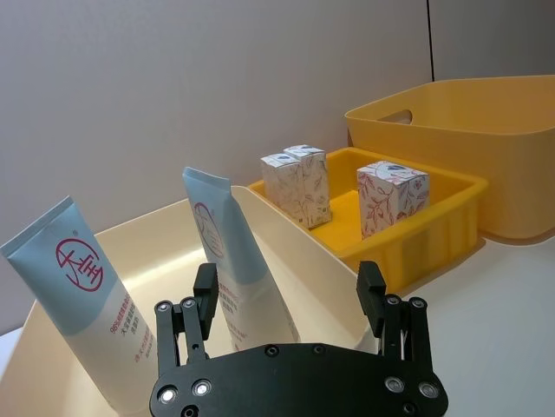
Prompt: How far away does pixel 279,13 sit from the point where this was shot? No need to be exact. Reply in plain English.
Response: Close to 447 millimeters.

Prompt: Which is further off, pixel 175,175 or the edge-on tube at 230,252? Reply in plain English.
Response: Probably pixel 175,175.

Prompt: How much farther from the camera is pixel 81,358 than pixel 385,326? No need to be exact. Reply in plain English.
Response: Pixel 81,358 is 64 millimeters farther back.

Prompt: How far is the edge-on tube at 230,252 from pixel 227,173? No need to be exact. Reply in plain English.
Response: Around 307 millimeters.

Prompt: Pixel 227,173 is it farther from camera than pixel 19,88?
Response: yes

